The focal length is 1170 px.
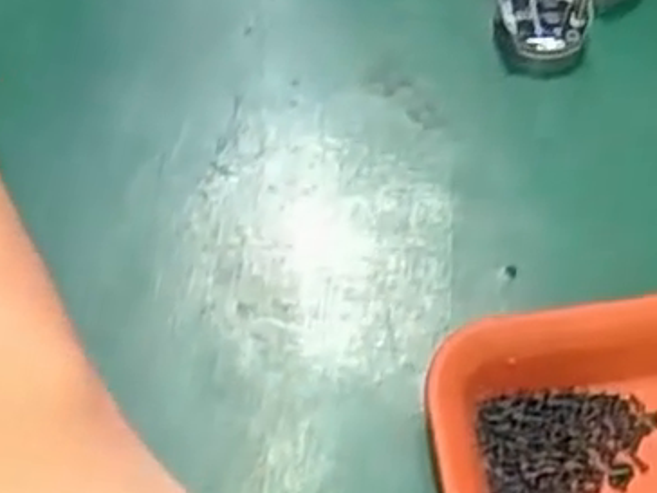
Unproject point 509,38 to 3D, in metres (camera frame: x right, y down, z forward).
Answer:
(0.049, -0.056, 0.313)

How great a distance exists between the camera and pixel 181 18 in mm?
325

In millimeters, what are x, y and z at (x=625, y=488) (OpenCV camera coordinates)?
(67, 54, 268)

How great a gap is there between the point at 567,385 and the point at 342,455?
0.179ft

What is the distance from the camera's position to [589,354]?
10.65 inches

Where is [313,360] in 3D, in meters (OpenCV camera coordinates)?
(-0.004, 0.027, 0.283)

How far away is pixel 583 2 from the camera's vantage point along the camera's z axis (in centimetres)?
30.8

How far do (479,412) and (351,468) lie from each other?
0.105 ft

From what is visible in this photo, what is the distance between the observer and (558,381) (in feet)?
0.897

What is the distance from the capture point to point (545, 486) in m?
0.267

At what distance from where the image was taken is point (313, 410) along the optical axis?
0.278m

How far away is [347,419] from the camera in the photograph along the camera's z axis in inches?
10.93

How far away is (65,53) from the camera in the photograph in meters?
0.337

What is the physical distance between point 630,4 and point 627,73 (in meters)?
0.024

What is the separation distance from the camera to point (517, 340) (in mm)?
267

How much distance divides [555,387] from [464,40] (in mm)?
101

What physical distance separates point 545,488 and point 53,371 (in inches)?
4.43

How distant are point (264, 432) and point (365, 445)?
2.4 centimetres
